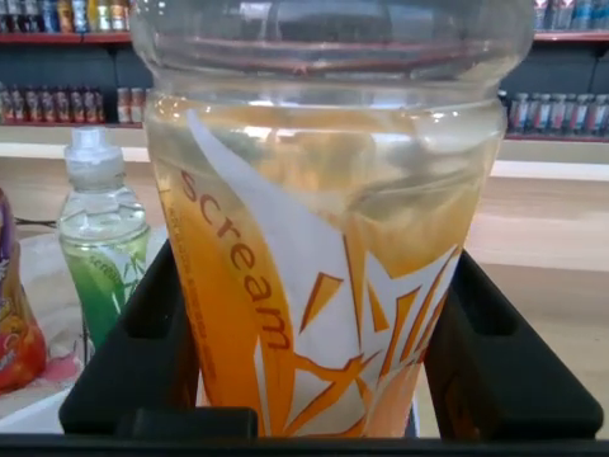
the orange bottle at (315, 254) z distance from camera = 0.07 m
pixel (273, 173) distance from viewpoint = 0.06 m
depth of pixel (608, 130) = 1.75 m
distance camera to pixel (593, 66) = 1.81 m
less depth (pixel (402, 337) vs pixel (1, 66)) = pixel (402, 337)
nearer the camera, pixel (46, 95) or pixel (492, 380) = pixel (492, 380)
